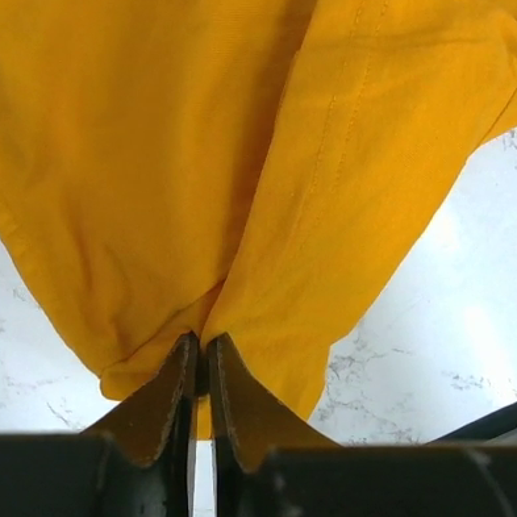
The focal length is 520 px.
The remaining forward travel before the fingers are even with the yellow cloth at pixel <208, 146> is 6.5 cm.
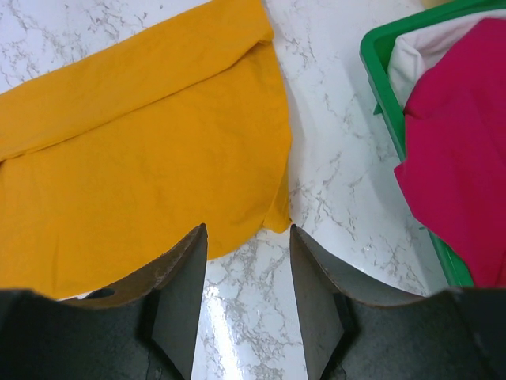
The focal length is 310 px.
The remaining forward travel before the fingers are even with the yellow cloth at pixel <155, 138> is 21.9 cm.
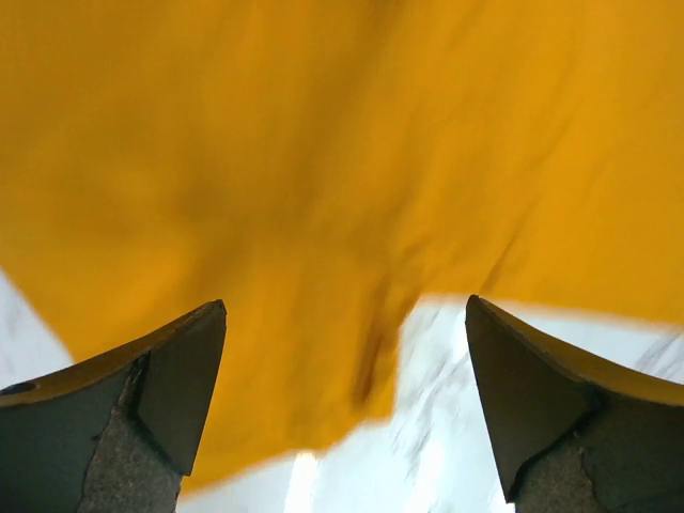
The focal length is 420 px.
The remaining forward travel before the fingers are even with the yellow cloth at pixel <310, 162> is 7.2 cm.
